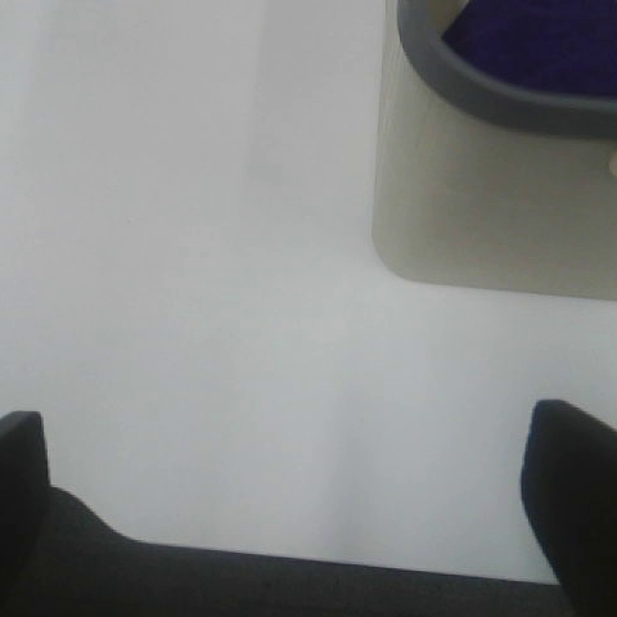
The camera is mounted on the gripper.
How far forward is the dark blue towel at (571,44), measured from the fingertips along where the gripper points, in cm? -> 38.8
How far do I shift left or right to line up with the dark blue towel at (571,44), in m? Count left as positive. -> -0.214
